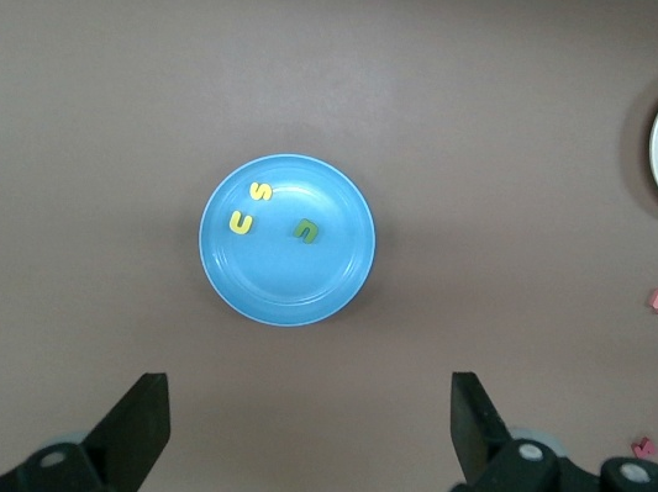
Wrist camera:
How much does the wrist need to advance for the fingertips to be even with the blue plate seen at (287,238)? Estimated 0.394 metres.
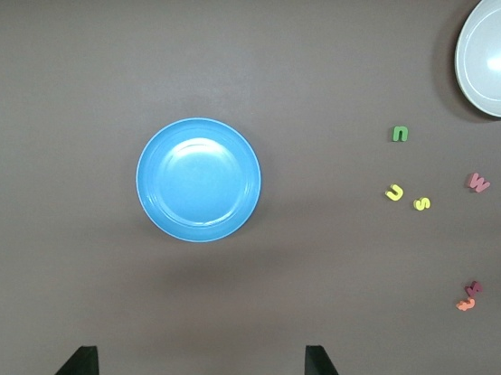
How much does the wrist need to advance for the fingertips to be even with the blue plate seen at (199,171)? Estimated 0.417 metres.
